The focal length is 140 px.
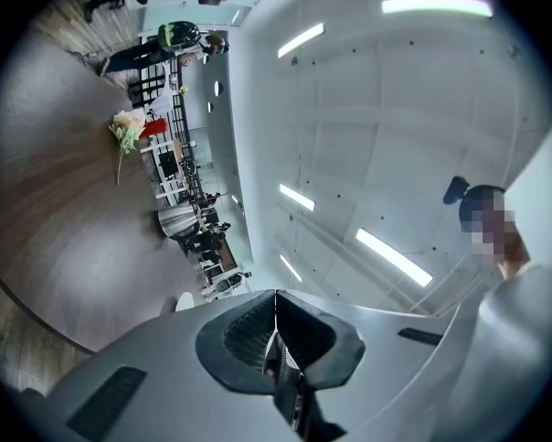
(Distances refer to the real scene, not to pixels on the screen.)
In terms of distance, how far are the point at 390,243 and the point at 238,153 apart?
3.96 m

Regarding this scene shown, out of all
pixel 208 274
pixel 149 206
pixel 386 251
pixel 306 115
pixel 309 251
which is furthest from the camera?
pixel 208 274

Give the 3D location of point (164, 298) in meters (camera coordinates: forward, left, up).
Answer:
(0.353, 0.381, -0.264)

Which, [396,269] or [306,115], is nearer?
[396,269]

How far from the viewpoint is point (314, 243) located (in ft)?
12.35

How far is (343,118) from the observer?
2.14m

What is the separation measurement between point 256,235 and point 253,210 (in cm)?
105.6

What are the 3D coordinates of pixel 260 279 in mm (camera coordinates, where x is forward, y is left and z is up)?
(5159, 588, -2307)

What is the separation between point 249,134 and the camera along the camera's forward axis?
320.6cm

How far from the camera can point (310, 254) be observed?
406.0 cm

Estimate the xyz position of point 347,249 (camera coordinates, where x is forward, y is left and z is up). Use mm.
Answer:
(2852, -1598, -625)

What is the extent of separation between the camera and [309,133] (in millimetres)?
2927

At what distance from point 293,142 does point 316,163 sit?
0.94m

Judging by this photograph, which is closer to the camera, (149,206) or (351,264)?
(149,206)

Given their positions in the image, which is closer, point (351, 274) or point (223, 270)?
point (351, 274)

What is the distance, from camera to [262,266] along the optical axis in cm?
564.7

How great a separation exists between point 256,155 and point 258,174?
1.822 feet

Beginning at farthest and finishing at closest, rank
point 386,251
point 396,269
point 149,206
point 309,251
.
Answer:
point 309,251 → point 396,269 → point 386,251 → point 149,206

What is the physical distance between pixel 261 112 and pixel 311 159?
1.76m

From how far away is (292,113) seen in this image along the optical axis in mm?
3018

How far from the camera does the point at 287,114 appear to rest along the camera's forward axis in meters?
3.15

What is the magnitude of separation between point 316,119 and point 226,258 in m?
5.64

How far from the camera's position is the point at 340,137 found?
2360 mm
